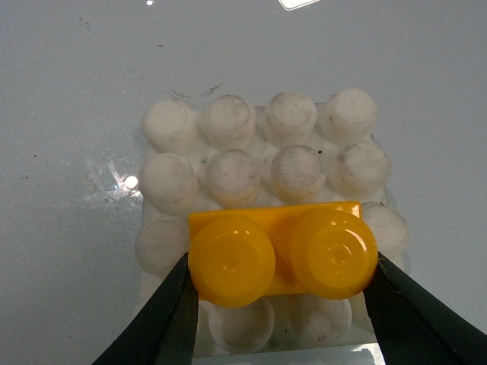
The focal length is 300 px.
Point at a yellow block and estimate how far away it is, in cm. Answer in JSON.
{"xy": [251, 254], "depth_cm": 8.1}
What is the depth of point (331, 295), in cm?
8.1
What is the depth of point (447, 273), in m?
0.15
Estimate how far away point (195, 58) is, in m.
0.19
